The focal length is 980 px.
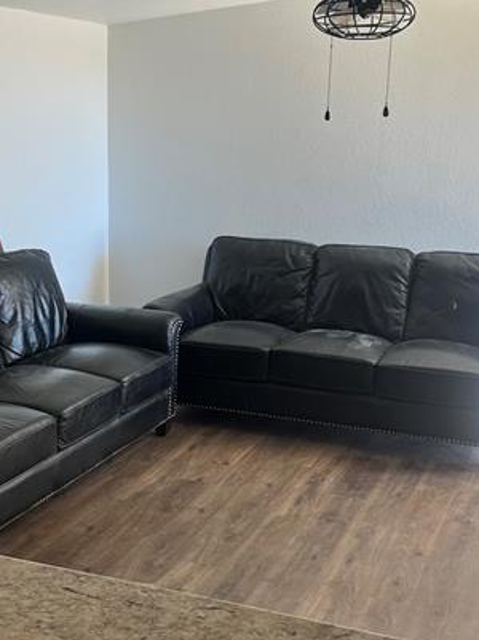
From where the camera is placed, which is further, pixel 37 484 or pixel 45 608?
pixel 37 484

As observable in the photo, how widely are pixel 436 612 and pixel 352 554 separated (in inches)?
20.3

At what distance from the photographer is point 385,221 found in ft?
19.3

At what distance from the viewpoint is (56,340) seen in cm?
501

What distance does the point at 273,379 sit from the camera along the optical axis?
16.4 feet

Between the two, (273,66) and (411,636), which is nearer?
(411,636)

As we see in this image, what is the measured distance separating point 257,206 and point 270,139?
0.41 meters

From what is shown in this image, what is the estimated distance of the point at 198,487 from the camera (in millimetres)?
4353

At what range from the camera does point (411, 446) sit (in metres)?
5.01

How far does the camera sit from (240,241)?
585 centimetres

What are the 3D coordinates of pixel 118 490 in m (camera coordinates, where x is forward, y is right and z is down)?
(4.28, -0.53, 0.75)

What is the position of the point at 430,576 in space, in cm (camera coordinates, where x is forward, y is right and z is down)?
(356, 71, 95)

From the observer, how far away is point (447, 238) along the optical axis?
19.0 feet

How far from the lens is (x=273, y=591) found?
134 inches

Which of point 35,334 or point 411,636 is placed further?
point 35,334

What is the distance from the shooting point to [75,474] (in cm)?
410

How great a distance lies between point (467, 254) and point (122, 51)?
2.55 metres

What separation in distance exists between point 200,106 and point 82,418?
2.79 metres

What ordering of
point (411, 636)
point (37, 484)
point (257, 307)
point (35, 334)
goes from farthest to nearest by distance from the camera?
point (257, 307) → point (35, 334) → point (37, 484) → point (411, 636)

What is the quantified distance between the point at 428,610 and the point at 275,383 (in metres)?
1.88

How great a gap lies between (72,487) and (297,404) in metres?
1.27

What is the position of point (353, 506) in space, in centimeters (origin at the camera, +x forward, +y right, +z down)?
(420, 50, 81)

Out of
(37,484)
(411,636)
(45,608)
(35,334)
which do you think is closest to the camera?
(45,608)
